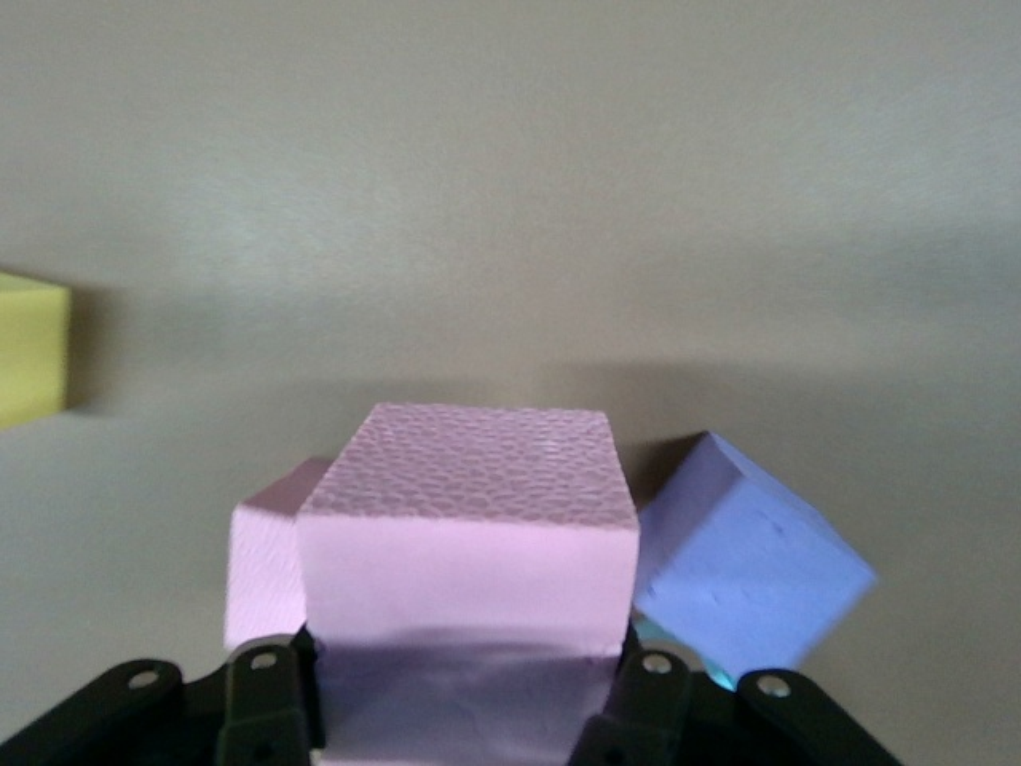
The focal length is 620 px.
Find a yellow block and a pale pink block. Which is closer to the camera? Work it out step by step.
Yellow block: pixel (34, 307), depth ≈ 27.2 cm
Pale pink block: pixel (264, 570), depth ≈ 23.4 cm
Comparison: 23.4 < 27.2
Closer: pale pink block
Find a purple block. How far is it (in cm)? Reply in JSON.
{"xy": [750, 578], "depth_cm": 21.4}
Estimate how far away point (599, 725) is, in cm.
9.0
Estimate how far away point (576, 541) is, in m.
0.103
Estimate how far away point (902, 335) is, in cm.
24.5
